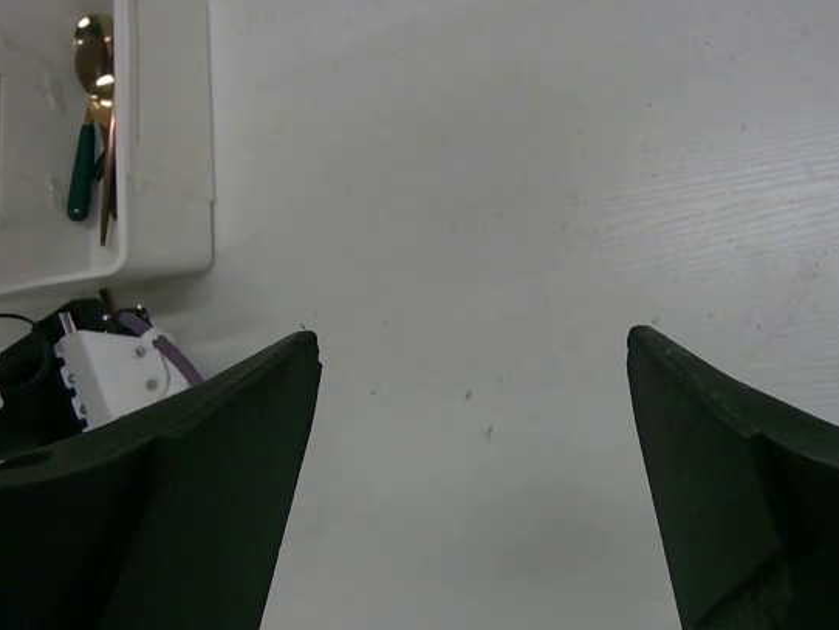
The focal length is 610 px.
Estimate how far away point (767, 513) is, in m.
0.073
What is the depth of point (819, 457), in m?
0.069
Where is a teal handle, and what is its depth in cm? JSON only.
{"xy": [82, 174], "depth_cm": 49.5}
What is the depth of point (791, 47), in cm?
36.5
